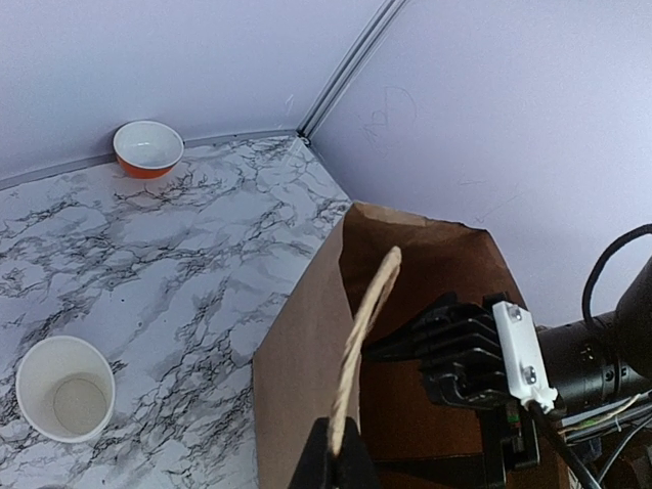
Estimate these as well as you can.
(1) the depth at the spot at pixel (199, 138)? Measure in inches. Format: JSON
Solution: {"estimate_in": 24.9}
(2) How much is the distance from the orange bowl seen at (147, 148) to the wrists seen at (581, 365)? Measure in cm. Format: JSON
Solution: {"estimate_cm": 62.0}
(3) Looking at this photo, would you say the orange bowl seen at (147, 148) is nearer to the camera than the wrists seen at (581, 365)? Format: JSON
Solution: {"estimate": false}
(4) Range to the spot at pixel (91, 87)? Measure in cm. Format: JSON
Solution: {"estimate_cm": 39.2}
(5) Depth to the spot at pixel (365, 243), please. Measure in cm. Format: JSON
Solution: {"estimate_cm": 24.6}
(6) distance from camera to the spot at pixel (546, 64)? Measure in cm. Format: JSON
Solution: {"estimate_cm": 47.9}
